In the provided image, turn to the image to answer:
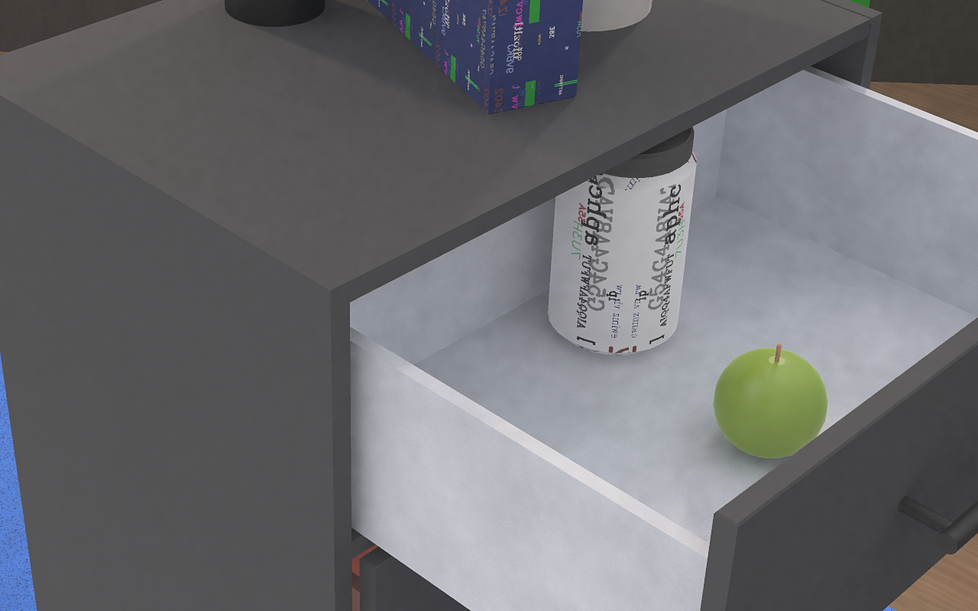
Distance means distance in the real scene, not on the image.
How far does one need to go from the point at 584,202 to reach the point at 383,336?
13.6 cm

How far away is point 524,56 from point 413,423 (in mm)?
226

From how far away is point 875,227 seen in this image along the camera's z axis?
111.4 centimetres

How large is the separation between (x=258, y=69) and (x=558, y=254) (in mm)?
201

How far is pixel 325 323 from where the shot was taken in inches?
31.98

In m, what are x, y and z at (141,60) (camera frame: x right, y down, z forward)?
(-0.196, -0.138, 0.989)

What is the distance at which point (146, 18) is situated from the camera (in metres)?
1.036

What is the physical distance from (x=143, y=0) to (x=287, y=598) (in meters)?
3.191

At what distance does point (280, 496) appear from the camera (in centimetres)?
90.3

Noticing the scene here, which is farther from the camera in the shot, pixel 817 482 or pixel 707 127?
pixel 707 127

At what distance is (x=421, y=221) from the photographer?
85.4 centimetres

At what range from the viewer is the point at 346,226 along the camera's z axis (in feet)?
2.781

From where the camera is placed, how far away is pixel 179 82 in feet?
3.179

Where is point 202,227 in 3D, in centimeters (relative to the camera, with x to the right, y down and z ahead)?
(-14.0, -3.8, 85.6)

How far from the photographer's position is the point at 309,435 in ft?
2.822

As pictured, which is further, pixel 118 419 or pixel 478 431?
pixel 118 419
